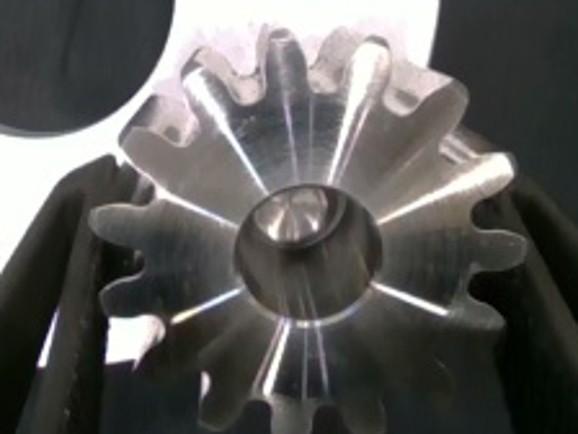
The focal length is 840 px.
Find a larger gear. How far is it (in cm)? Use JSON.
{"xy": [313, 246], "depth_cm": 10.1}
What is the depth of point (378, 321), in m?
0.10
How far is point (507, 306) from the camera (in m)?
0.10
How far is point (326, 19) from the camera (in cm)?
14.1
